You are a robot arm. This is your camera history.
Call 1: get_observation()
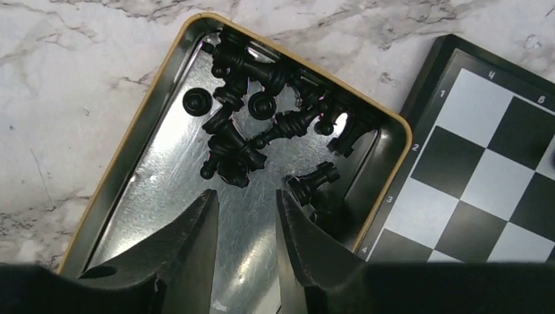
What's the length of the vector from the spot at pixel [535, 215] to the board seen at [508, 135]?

49 millimeters

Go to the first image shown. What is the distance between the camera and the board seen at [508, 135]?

214 millimeters

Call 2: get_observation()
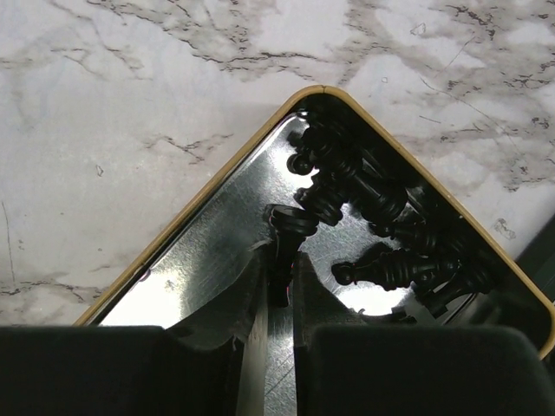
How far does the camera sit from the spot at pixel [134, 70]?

147 millimeters

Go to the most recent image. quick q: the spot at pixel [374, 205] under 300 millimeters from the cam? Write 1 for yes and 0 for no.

1

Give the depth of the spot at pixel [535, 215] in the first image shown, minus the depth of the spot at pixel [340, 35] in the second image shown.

74 millimeters

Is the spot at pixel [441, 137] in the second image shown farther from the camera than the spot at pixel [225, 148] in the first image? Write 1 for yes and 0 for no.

0

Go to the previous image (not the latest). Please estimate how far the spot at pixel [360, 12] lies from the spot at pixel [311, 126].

69 millimeters

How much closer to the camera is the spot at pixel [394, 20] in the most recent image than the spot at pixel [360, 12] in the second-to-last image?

68 millimeters

